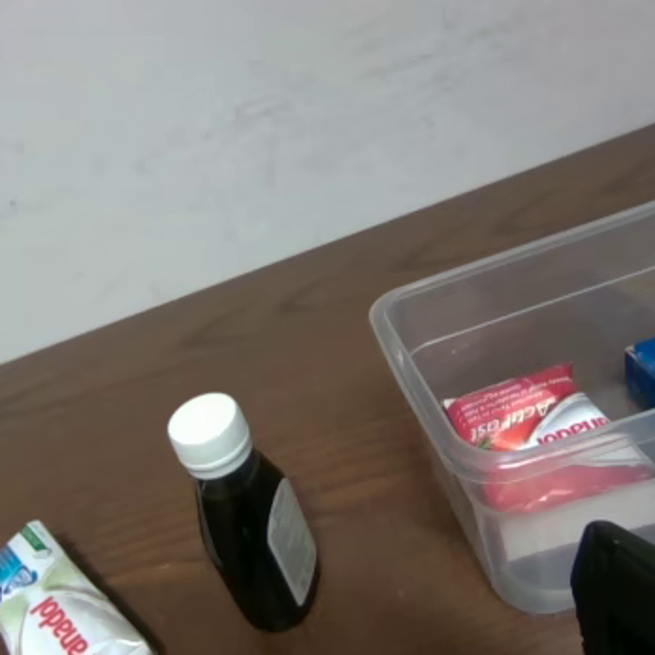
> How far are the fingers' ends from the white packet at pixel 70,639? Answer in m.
About 0.22 metres from the white packet at pixel 70,639.
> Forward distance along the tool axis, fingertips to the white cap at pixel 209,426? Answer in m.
Roughly 0.13 metres ahead of the tips.
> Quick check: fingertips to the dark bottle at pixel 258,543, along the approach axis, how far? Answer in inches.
Something like 5 inches.
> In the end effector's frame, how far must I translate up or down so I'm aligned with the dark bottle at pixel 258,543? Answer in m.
The gripper's vertical error to the dark bottle at pixel 258,543, expressed in its own frame, is 0.11 metres down.
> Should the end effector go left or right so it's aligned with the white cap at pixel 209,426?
Pretty sure it's left.
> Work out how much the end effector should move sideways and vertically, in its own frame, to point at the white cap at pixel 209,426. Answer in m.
Aligning the claw with the white cap at pixel 209,426 in the gripper's frame takes 0.02 metres left and 0.06 metres down.
